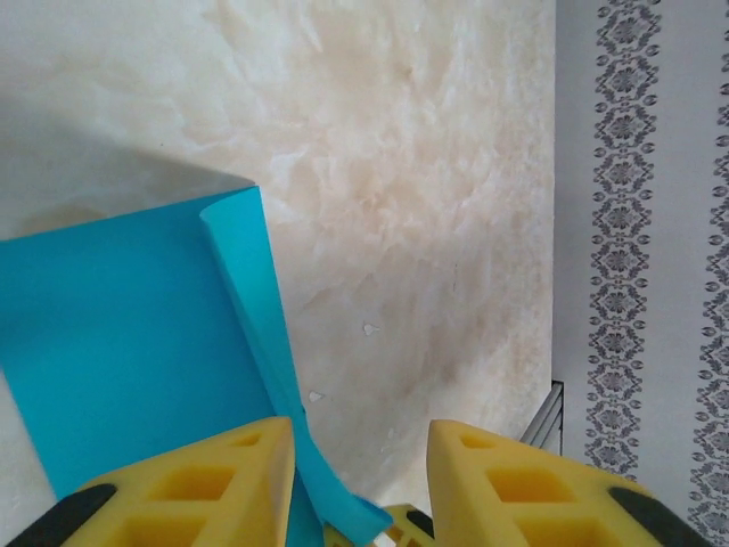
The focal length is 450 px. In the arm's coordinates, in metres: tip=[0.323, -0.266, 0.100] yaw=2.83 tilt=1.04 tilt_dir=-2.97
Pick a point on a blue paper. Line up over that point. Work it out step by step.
Blue paper: at (128, 359)
Where the gripper would land: (136, 377)
Offset right in the picture ~ -0.002 m
Offset up in the picture ~ 0.007 m
Picture right, in the arm's axes = (cos(yaw), sin(yaw)) = (cos(2.83), sin(2.83)) = (-0.952, 0.307)
Picture up, in the arm's axes = (-sin(yaw), cos(yaw)) = (-0.307, -0.952)
Move = offset right * picture right + offset up * picture up = -0.002 * (-0.952, 0.307) + 0.007 * (-0.307, -0.952) = (0.000, -0.007) m
Goal = tip + move = (0.323, -0.266) + (0.000, -0.007) = (0.323, -0.273) m
Length of the move = sqrt(0.000**2 + (-0.007)**2) = 0.007 m
Already lined up (within 0.02 m)? 0.007 < 0.02, so yes
